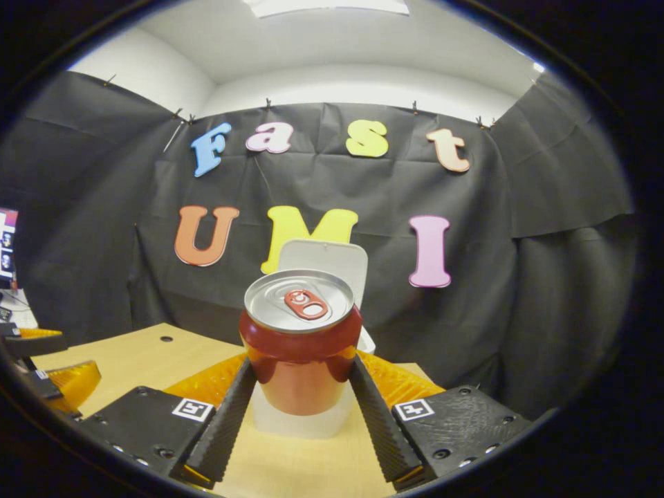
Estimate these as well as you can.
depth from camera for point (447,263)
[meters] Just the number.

0.735

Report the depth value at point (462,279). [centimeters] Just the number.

73.2

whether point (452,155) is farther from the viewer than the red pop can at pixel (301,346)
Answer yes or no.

Yes.

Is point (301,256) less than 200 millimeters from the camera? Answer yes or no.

No.

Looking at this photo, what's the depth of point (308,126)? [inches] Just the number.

36.4

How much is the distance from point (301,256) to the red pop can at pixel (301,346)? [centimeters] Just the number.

37.6

